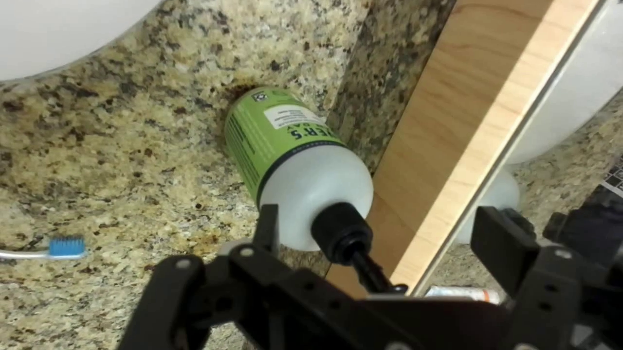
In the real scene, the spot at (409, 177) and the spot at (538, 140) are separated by 36.7 centimeters, point to point.
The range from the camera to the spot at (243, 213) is 33.0 centimeters.
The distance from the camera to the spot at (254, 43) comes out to 24.8 centimeters.
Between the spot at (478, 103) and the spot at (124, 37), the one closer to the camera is the spot at (478, 103).
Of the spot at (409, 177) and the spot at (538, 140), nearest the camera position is the spot at (409, 177).
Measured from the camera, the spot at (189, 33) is 22.9 centimeters away.
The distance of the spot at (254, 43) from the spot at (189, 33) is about 4.3 centimeters.
